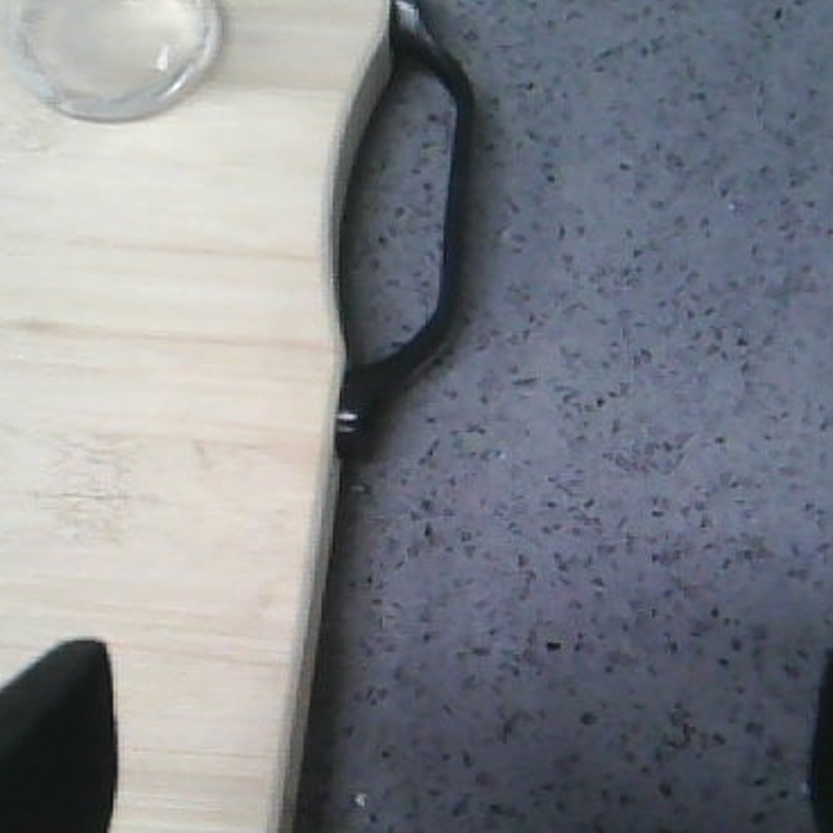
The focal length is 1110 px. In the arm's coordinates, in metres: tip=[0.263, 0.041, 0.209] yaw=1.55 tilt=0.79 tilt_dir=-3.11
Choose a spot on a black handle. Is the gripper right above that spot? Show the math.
Black handle: pixel (372, 381)
Where the gripper would land: (516, 799)
Gap right in the picture ≈ -0.025 m
Gap up in the picture ≈ 0.076 m
Picture right, in the arm's axes = (cos(yaw), sin(yaw)) = (cos(1.55), sin(1.55)) = (0.021, 1.000)
Picture up, in the arm's axes = (-sin(yaw), cos(yaw)) = (-1.000, 0.021)
Move = gap right × picture right + gap up × picture up = -0.025 × (0.021, 1.000) + 0.076 × (-1.000, 0.021) = (-0.077, -0.023) m
Goal = tip + move = (0.263, 0.041) + (-0.077, -0.023) = (0.186, 0.018) m
Length of the move = √((-0.077)² + (-0.023)²) = 0.080 m
Lined up (within 0.02 m)? 0.080 ≥ 0.02, so no
